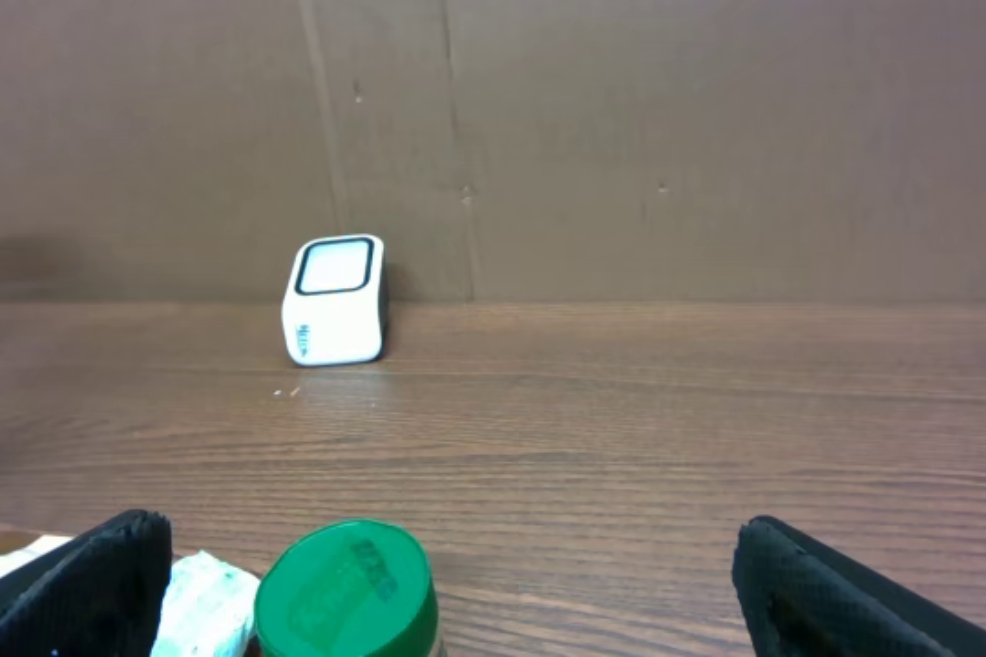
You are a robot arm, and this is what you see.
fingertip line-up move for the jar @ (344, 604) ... Left: 4 centimetres, then down: 11 centimetres.
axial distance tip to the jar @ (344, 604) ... 8 centimetres.
